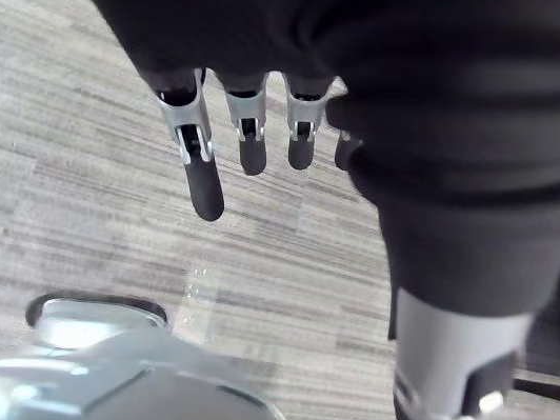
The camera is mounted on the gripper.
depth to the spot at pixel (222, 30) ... 76 millimeters
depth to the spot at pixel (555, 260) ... 54 millimeters
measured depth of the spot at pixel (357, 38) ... 56 millimeters
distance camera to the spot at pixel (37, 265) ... 470 millimeters
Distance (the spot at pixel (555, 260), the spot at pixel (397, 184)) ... 30 millimeters
